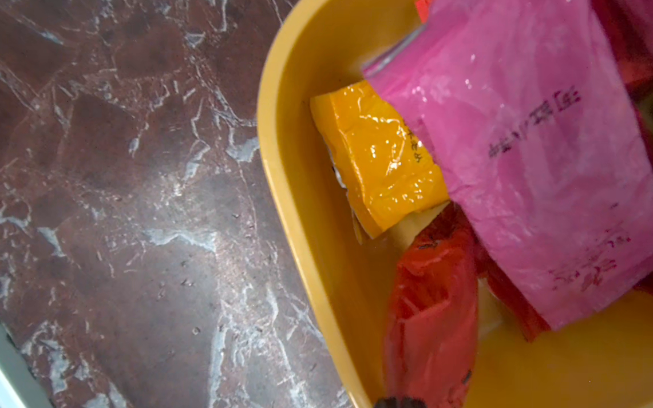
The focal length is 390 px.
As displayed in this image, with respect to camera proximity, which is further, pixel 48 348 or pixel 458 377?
pixel 48 348

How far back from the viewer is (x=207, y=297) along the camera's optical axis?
0.636ft

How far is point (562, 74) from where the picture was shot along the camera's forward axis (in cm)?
9.2

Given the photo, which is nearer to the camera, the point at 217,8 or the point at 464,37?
the point at 464,37

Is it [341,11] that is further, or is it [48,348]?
[48,348]

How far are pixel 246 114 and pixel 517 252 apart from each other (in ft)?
0.431

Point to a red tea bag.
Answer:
[430,324]

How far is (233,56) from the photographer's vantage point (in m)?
0.186

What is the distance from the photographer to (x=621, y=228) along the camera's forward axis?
4.40 inches

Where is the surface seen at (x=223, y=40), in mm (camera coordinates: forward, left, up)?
(186, 45, 69)

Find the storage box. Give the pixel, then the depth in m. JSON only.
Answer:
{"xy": [629, 396], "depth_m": 0.120}

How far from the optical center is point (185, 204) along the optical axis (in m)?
0.192

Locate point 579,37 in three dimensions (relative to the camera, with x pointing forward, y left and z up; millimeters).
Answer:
(88, -65, 40)

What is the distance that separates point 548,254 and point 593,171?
0.028 meters

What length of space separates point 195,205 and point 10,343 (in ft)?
0.325

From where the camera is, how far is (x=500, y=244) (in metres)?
0.111

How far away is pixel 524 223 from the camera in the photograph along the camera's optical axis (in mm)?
109

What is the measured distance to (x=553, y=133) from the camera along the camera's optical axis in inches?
3.87

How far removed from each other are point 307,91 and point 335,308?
6.9 cm
